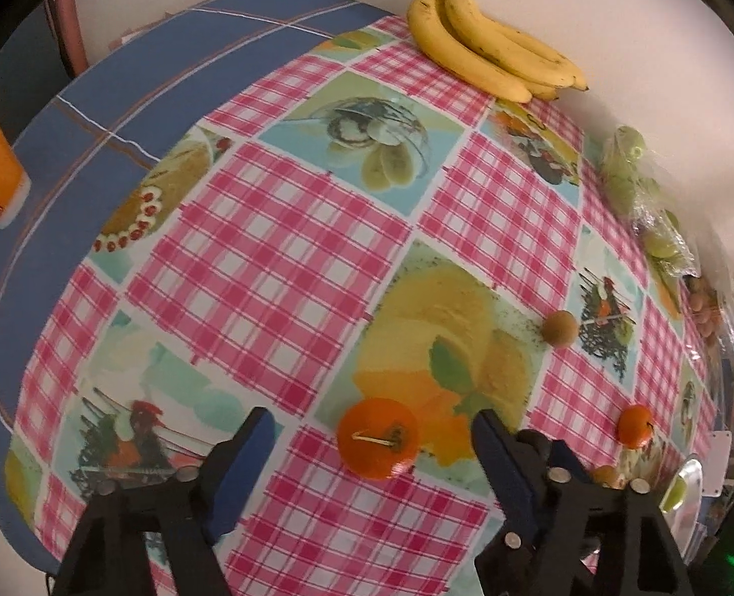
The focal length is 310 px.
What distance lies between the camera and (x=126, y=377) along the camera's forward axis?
0.407ft

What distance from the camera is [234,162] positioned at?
0.173 m

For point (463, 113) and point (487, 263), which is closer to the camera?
point (487, 263)

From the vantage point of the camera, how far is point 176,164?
165 mm

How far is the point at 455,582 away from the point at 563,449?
0.355ft

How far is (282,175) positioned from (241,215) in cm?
3.7

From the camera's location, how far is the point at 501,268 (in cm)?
19.3

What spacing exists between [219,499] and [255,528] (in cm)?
8.7

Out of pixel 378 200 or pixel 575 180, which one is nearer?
pixel 378 200

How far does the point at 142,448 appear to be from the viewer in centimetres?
11.5

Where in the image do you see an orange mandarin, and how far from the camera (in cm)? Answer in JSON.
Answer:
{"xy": [377, 437], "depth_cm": 11.6}

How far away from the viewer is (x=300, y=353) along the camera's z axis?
15.0cm

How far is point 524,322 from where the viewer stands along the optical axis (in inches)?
7.31

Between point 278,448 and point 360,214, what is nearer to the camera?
point 278,448

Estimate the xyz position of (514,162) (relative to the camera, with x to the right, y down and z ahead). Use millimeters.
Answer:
(126, -120, 229)

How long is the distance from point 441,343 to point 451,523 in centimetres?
10.7

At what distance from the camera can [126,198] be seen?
15.2 cm

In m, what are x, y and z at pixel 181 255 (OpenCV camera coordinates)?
(-0.104, -0.026, 0.151)
